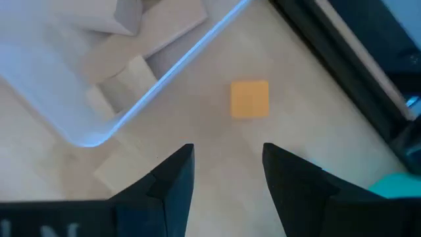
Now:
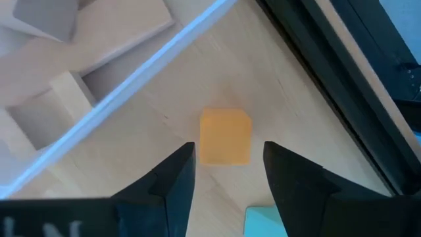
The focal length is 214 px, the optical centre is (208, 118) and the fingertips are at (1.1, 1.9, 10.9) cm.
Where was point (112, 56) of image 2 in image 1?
[165, 44]
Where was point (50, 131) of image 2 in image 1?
[123, 101]
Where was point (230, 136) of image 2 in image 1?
[255, 96]
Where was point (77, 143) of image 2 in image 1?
[140, 111]
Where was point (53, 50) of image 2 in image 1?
[125, 42]
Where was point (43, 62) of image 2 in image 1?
[118, 51]
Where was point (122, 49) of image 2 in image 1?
[172, 38]
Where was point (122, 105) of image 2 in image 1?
[171, 82]
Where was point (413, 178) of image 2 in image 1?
[397, 124]
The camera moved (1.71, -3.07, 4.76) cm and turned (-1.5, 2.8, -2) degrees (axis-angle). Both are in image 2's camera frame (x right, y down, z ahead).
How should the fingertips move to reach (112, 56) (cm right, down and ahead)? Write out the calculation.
Same point in image 1: (165, 44)
Lens distortion: small
With the camera's turn undone = (165, 44) rotated by (1.5, -2.8, 2) degrees = (156, 35)
Disparity in x = 156 - 112 = 44 px
Pixels from centre = 156 - 208 = -52 px
Depth = (focal length * move right - pixels from centre * move ahead) / disparity = (214 * 1.71 - (-52) * 4.76) / 44 = (365.94 - (-247.52)) / 44 = 613.46 / 44 = 13.9 cm
Right of the camera = (x - centre x) * depth / focal length = (112 - 208) * 13.9 / 214 = -6.2 cm
Down from the camera = (y - centre y) * depth / focal length = (56 - 118) * 13.9 / 214 = -4.0 cm
Offset = (right, down, depth) - fingertips = (-6.2, -4.0, 13.9) - (1.1, 1.9, 10.9) = (-7.3, -5.9, 3.0) cm
Between the fingers? no
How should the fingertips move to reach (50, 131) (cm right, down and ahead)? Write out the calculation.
Same point in image 1: (123, 101)
Lens distortion: small
With the camera's turn undone = (123, 101) rotated by (1.5, -2.8, 2) degrees = (111, 92)
Disparity in x = 111 - 50 = 61 px
Pixels from centre = 111 - 208 = -97 px
Depth = (focal length * move right - pixels from centre * move ahead) / disparity = (214 * 1.71 - (-97) * 4.76) / 61 = (365.94 - (-461.72)) / 61 = 827.66 / 61 = 13.6 cm
Right of the camera = (x - centre x) * depth / focal length = (50 - 208) * 13.6 / 214 = -10.0 cm
Down from the camera = (y - centre y) * depth / focal length = (131 - 118) * 13.6 / 214 = 0.8 cm
Offset = (right, down, depth) - fingertips = (-10.0, 0.8, 13.6) - (1.1, 1.9, 10.9) = (-11.1, -1.1, 2.7) cm
Between the fingers? no
